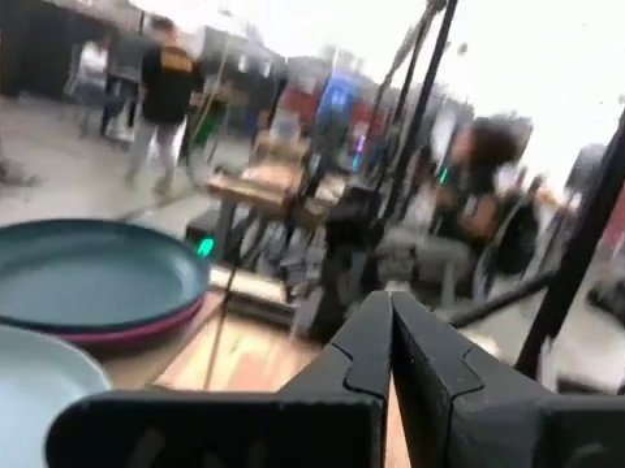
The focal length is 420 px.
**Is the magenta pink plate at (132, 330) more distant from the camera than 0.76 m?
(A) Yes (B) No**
B

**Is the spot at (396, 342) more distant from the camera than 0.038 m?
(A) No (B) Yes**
B

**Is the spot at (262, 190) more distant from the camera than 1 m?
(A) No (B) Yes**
B

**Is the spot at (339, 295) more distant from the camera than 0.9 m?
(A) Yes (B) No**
B

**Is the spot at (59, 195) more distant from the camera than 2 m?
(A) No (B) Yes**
B

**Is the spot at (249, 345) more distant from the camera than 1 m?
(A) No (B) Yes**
A

